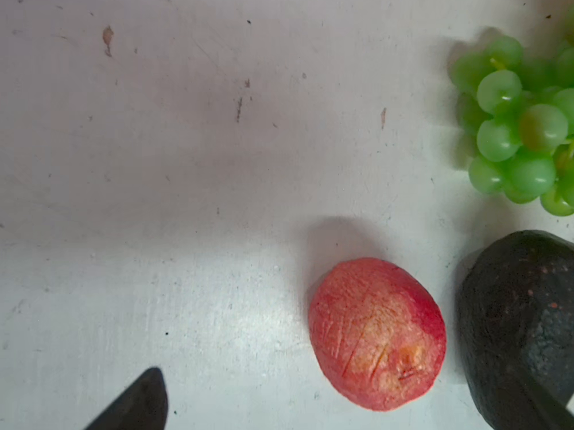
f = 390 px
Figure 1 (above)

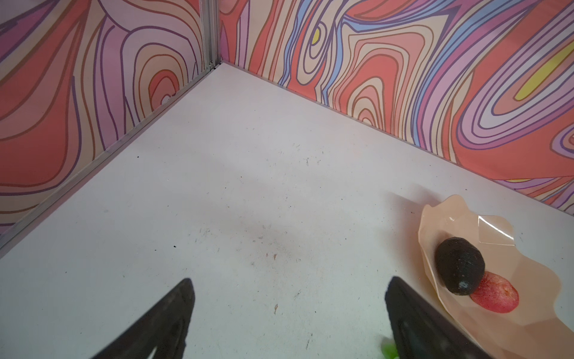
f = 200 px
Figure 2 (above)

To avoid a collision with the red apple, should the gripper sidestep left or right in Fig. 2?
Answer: left
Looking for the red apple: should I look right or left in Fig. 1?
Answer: right
